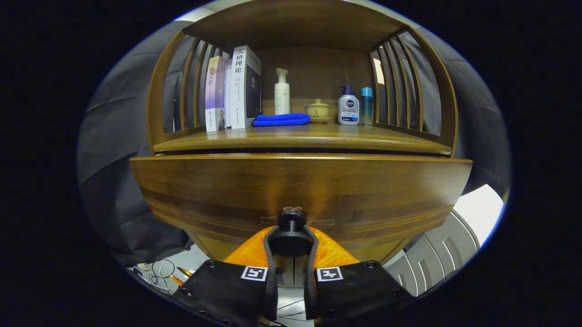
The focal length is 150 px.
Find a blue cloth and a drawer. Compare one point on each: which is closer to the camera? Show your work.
Blue cloth: pixel (282, 119), depth ≈ 33.3 cm
Drawer: pixel (300, 190), depth ≈ 14.1 cm
Comparison: 14.1 < 33.3
Closer: drawer
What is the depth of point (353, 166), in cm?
13.0
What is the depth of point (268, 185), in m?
0.141
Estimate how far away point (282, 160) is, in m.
0.131
